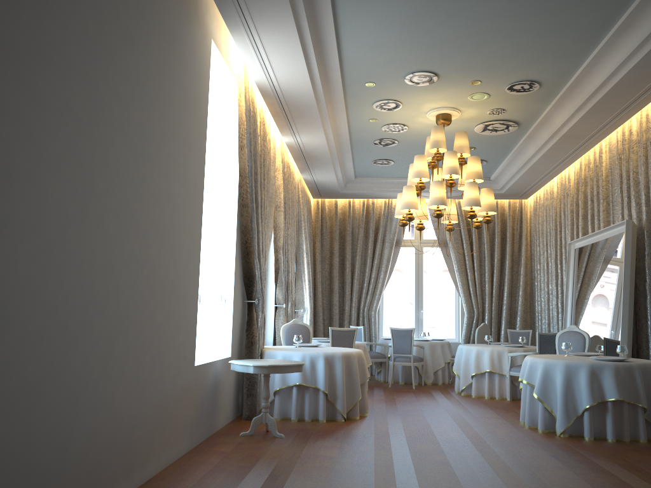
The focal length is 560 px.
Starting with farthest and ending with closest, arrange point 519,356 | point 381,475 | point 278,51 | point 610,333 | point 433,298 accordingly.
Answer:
point 433,298, point 519,356, point 610,333, point 278,51, point 381,475

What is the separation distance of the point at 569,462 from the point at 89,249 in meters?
4.45

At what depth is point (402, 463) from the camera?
16.1 ft

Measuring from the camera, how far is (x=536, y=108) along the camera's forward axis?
26.8 feet

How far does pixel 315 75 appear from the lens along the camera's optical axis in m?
6.73

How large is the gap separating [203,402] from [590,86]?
5958 mm

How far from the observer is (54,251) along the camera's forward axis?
298 centimetres

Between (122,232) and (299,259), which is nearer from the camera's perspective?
(122,232)

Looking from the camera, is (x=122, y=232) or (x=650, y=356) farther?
(x=650, y=356)

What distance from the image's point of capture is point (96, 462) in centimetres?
345

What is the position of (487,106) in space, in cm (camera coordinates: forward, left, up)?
(811, -233, 198)

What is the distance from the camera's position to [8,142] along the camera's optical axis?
259cm

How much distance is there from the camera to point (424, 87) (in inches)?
295

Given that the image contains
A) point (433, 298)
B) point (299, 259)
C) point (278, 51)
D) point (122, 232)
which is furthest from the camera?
point (433, 298)

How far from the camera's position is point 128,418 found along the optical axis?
12.8 feet

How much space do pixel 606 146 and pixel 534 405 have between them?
179 inches

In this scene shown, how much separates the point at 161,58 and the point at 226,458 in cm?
342

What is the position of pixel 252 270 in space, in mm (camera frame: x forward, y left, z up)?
(7162, 933, -335)

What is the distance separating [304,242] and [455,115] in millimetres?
4423

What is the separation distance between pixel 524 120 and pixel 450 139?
135cm

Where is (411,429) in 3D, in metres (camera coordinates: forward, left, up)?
(6.49, -0.98, -2.13)

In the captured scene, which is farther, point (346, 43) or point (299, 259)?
point (299, 259)

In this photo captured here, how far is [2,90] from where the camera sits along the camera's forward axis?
8.35 feet
